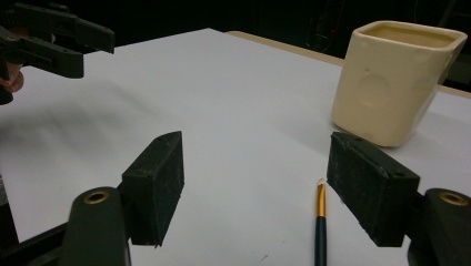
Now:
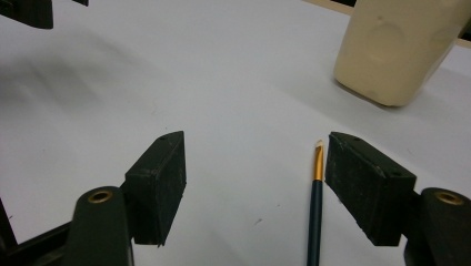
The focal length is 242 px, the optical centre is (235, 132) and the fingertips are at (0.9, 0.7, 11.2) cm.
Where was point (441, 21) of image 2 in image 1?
[419, 72]
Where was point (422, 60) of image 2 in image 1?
[408, 105]
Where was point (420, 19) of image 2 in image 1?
[401, 70]
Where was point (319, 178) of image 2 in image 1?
[322, 215]
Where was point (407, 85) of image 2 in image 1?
[398, 127]
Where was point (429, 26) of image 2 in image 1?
[409, 76]
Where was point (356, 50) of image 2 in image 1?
[349, 96]
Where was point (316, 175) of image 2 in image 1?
[319, 211]
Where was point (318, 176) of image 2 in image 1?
[321, 213]
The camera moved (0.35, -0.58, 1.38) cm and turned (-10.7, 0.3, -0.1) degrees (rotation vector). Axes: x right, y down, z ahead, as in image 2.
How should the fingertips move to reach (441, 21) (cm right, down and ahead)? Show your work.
Match in image 1: (419, 72)
Lens distortion: small, but there's too little parallax to triangulate reliably
Depth by eye ≈ 17.5 cm
Right of the camera ≈ 15.1 cm
Down from the camera ≈ -8.1 cm
From the fingertips = (right, down, depth) − fingertips = (15.1, -8.1, 17.5) − (0.9, 0.7, 11.2) = (14.2, -8.8, 6.3) cm
Between the fingers? no
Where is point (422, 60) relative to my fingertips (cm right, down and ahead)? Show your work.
Match in image 1: (408, 105)
Lens distortion: small
Without the rotation = (408, 105) rotated by (10.7, -0.3, 0.1) degrees = (413, 58)
Parallax in x = 413 − 422 = -9 px, too small to triangulate
Depth by eye ≈ 19.6 cm
Right of the camera ≈ 15.4 cm
Down from the camera ≈ -5.9 cm
From the fingertips = (right, down, depth) − fingertips = (15.4, -5.9, 19.6) − (0.9, 0.7, 11.2) = (14.5, -6.6, 8.4) cm
Between the fingers? no
